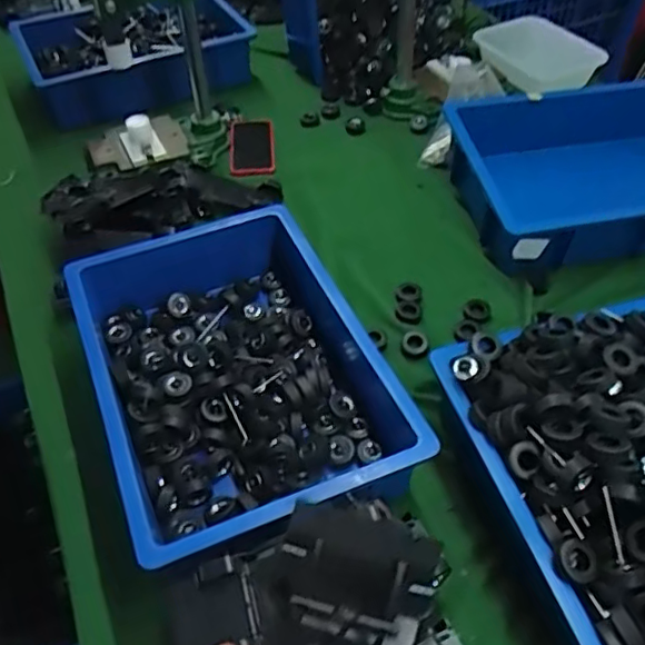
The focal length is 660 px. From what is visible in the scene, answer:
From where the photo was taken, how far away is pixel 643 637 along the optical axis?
21.59 inches

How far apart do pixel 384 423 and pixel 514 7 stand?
201.6 cm

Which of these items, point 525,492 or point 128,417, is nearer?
point 525,492

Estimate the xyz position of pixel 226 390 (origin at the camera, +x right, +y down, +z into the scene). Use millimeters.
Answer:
(-117, 83, 802)

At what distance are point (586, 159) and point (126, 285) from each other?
0.911 metres

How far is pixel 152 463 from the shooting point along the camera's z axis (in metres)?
0.765

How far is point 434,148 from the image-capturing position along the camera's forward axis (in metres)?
1.297

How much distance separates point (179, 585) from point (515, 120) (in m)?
1.003

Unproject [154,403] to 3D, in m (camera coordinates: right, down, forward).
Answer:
(-0.200, 0.096, 0.784)

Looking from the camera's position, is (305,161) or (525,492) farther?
(305,161)

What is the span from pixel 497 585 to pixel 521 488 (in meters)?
0.127

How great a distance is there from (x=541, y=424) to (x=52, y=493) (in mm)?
814

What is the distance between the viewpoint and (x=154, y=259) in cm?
93.7

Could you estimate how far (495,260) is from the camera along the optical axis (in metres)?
1.059

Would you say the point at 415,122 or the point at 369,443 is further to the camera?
the point at 415,122

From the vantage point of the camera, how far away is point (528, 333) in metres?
0.774

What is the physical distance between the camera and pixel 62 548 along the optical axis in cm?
106.3

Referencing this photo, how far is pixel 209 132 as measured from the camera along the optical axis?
132.8 cm

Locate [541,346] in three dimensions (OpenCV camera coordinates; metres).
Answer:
(0.248, 0.027, 0.749)

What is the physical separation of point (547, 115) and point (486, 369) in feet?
2.351

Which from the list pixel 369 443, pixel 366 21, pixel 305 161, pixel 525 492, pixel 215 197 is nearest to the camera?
pixel 525 492

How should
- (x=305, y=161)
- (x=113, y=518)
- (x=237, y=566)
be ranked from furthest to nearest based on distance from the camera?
(x=305, y=161)
(x=113, y=518)
(x=237, y=566)

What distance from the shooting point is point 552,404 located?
66.0 centimetres
